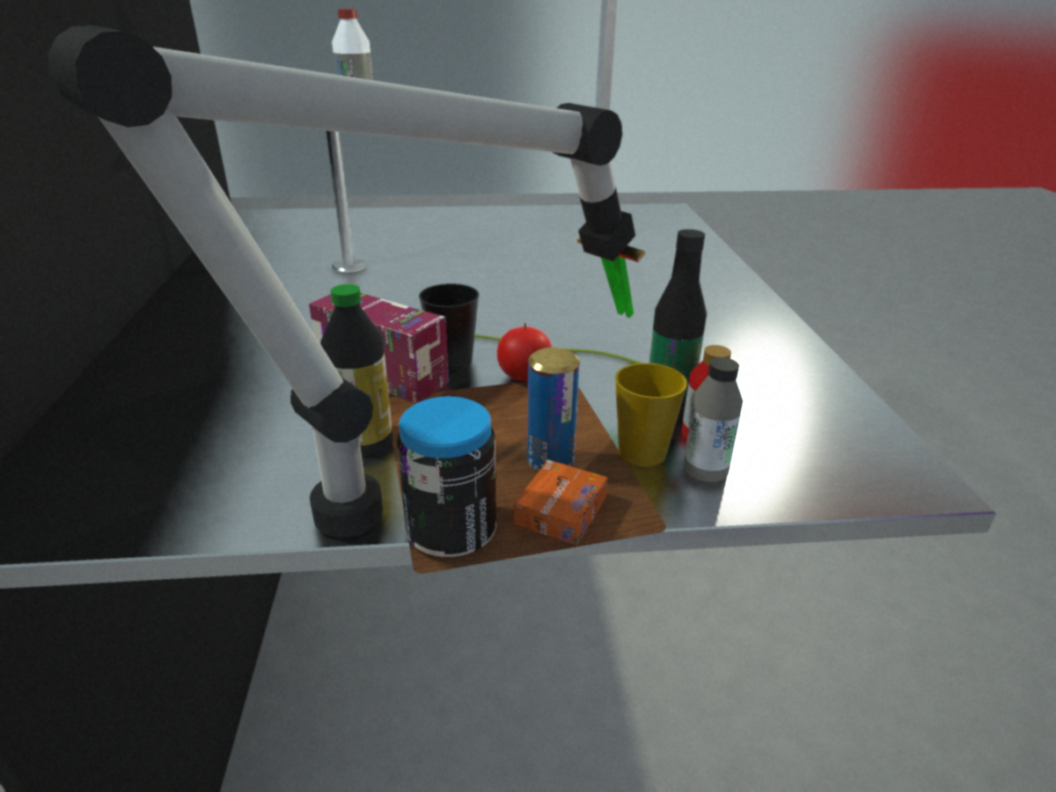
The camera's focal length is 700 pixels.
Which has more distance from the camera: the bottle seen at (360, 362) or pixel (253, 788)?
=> Pixel (253, 788)
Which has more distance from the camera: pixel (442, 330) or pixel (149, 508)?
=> Pixel (442, 330)
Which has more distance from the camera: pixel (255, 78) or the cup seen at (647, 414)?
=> The cup seen at (647, 414)
